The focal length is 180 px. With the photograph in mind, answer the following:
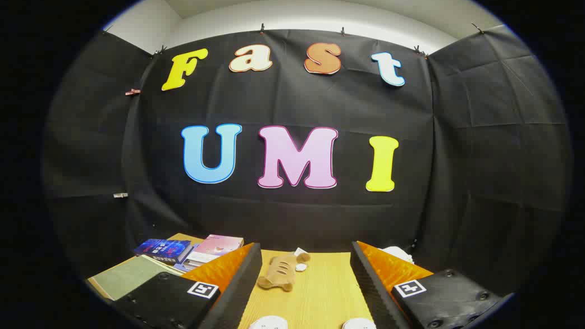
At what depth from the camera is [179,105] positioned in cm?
84.0

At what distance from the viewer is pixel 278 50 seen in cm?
82.1

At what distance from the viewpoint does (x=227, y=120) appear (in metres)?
0.833

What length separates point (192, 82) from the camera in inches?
32.98

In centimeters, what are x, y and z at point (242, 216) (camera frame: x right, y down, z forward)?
(-24.7, 28.6, 83.5)

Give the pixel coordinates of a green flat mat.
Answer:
(128,278)

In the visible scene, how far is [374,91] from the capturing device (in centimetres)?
82.2

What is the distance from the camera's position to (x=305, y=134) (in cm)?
82.7

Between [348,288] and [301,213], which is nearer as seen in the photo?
[348,288]

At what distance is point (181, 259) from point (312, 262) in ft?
1.725

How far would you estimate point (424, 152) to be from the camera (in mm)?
824

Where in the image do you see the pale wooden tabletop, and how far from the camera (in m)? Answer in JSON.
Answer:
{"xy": [316, 292], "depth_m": 0.443}

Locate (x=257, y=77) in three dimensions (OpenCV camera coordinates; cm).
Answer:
(-18.4, -50.6, 82.8)

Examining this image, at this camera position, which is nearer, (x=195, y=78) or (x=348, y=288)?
(x=348, y=288)

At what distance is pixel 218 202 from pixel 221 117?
18.87 inches

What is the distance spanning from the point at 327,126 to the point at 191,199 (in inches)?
31.81

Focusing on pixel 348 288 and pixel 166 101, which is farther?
pixel 166 101

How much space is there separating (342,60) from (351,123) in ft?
1.369

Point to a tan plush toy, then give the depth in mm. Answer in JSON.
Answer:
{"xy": [280, 272], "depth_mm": 495}

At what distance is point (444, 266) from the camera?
1.886 feet
